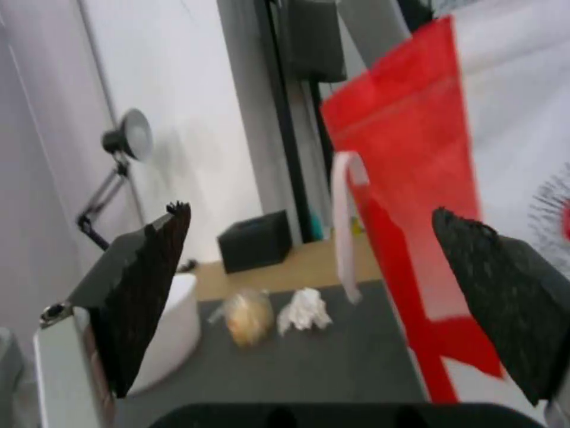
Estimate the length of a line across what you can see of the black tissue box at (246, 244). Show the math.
Actual size ≈ 22.2 cm
Edge pixels: (221, 251), (290, 234)
Size in pixels = √((290 − 221)² + (251 − 234)²) = 71 px
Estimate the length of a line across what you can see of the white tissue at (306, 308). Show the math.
Actual size ≈ 8.7 cm
Edge pixels: (279, 313), (325, 306)
Size in pixels = √((325 − 279)² + (313 − 306)²) = 47 px
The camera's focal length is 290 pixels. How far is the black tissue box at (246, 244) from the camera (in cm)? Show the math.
Depth = focal length × actual size ÷ size in pixels = 290 × 22.2 ÷ 71 = 90.7 cm
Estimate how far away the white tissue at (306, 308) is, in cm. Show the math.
Depth = focal length × actual size ÷ size in pixels = 290 × 8.7 ÷ 47 = 53.7 cm
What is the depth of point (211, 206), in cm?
105.7
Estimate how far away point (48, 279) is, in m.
1.158
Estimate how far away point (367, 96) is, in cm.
19.4
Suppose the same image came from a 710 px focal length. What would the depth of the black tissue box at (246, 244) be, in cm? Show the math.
Depth = focal length × actual size ÷ size in pixels = 710 × 22.2 ÷ 71 = 222.0 cm
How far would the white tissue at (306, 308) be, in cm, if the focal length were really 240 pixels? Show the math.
Depth = focal length × actual size ÷ size in pixels = 240 × 8.7 ÷ 47 = 44.4 cm
